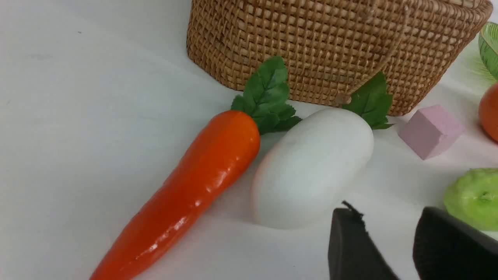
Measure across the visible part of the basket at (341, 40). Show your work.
True span ≈ 24.1 cm
Opposite edges: (190, 57), (455, 57)
Span in the image = 455 − 190 = 265 px
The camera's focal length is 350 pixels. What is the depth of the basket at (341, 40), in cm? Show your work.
Depth = focal length × true span ÷ span in the image = 350 × 24.1 ÷ 265 = 31.8 cm
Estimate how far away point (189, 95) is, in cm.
29.9
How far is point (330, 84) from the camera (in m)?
0.323
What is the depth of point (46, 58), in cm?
27.5
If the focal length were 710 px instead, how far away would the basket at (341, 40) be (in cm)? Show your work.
Depth = focal length × true span ÷ span in the image = 710 × 24.1 ÷ 265 = 64.6 cm
